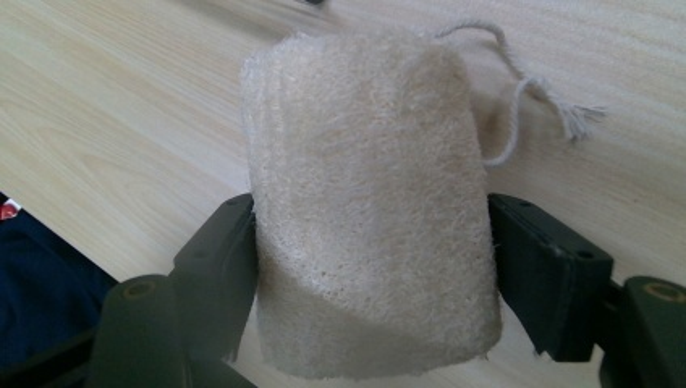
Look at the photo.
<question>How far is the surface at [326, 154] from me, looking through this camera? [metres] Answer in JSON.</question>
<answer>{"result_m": 0.076}</answer>
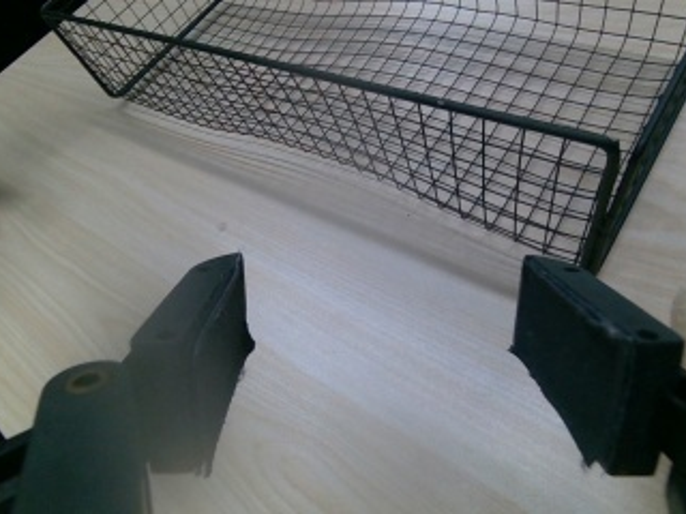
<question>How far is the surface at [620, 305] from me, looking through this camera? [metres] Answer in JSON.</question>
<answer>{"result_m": 0.077}</answer>
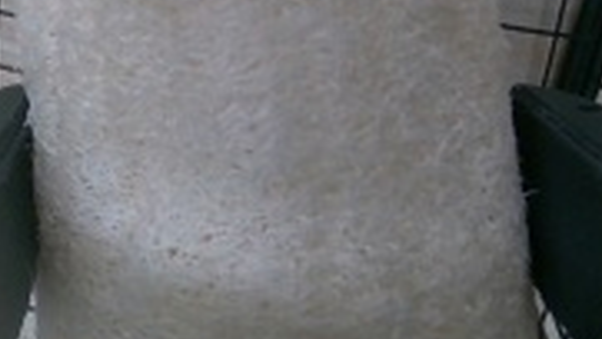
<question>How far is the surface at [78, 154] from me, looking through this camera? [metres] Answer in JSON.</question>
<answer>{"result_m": 0.077}</answer>
